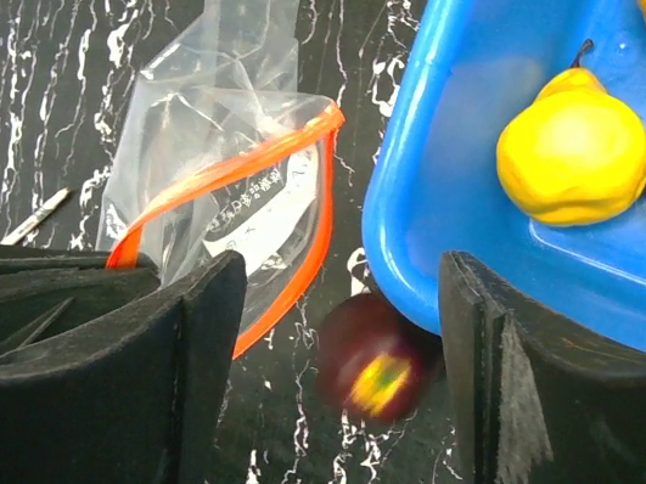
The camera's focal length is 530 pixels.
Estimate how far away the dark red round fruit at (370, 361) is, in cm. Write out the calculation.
Actual size ≈ 6.5 cm
Endpoints: (321, 324), (420, 398)
Apparent size = √((420 - 321)² + (398 - 324)²) = 124 px
Depth = focal length · actual size / apparent size = 530 · 6.5 / 124 = 27.8 cm
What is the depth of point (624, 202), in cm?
24.3
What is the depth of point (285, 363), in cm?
39.0
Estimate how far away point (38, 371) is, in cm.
6.1
